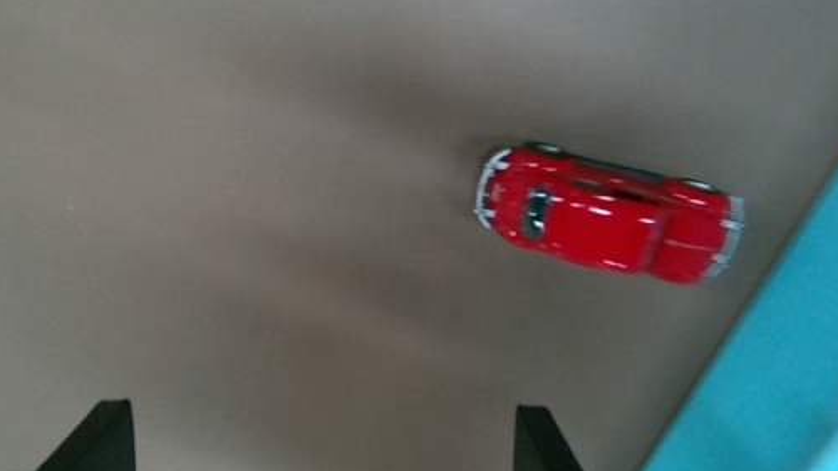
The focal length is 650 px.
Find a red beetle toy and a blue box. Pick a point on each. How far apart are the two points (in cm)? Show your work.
Red beetle toy: pixel (609, 218), depth ≈ 26.3 cm
Blue box: pixel (823, 401), depth ≈ 22.5 cm
Offset in the image plane ≈ 8.8 cm
Depth offset = 26.3 - 22.5 = 3.8 cm
Distance = √(offset in the image plane² + depth offset²) = √(8.8² + 3.8²) = 9.6 cm
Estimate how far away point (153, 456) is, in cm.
40.1
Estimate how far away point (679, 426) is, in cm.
32.0
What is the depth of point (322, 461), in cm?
38.3
